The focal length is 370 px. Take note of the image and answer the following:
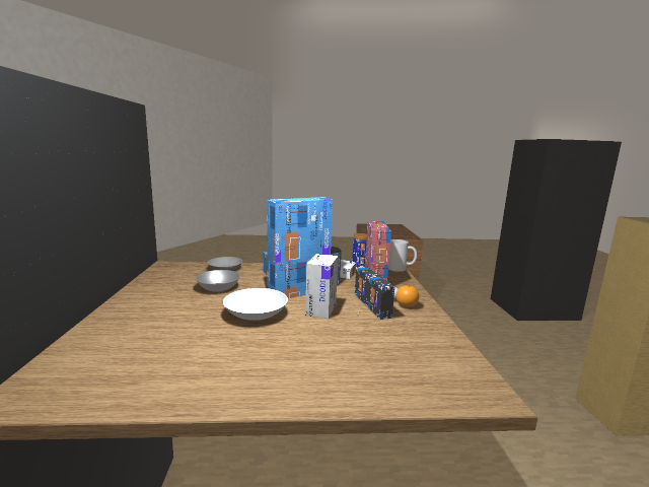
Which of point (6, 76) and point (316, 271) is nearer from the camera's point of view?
point (6, 76)

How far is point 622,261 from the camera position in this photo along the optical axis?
1856mm

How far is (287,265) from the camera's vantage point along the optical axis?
108.5 cm

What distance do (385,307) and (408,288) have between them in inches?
4.43

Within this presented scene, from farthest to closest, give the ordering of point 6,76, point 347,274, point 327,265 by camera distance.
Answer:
point 347,274 → point 327,265 → point 6,76

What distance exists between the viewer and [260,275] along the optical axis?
130.5 cm

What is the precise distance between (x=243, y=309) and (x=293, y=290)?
167 mm

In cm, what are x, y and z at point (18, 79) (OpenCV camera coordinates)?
(-58.8, -31.5, 71.3)

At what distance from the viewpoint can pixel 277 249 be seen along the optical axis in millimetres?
1054

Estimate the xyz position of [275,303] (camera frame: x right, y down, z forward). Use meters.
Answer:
(-0.138, 0.170, 1.041)

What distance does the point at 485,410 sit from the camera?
2.160 ft

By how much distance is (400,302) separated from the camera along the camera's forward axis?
42.05 inches

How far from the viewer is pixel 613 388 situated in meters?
1.897

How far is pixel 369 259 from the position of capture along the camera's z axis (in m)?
1.220

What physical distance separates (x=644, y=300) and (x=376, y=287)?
1.545 metres

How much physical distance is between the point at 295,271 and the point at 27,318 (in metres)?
0.629

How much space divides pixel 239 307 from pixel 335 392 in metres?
0.427

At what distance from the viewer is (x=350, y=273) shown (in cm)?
130.0

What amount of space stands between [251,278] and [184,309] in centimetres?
29.8

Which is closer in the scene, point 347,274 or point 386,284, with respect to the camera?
point 386,284

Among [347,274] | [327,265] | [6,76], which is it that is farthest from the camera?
[347,274]

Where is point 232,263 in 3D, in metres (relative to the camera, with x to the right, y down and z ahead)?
(-0.345, 0.074, 1.392)
